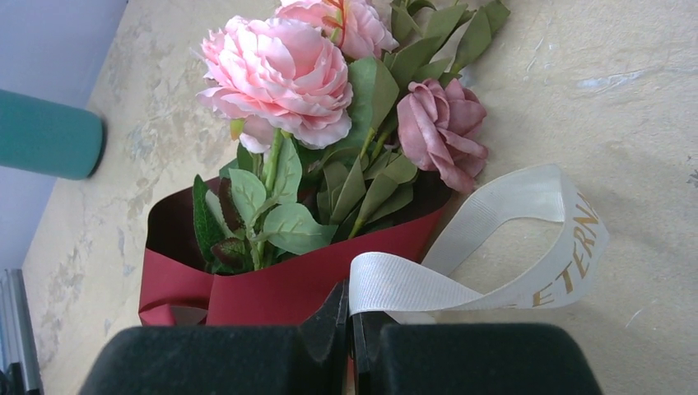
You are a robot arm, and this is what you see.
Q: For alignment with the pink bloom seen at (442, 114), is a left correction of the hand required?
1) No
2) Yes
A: 1
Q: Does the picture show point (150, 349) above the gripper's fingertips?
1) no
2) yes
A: 1
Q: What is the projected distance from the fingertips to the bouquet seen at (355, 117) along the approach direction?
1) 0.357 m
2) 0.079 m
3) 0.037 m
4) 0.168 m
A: 2
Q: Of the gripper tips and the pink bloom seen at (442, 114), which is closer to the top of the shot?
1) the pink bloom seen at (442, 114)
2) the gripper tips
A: 1
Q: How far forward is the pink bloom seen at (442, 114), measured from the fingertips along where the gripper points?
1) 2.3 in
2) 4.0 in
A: 1
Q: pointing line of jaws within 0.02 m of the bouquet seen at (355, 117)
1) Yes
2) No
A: 2
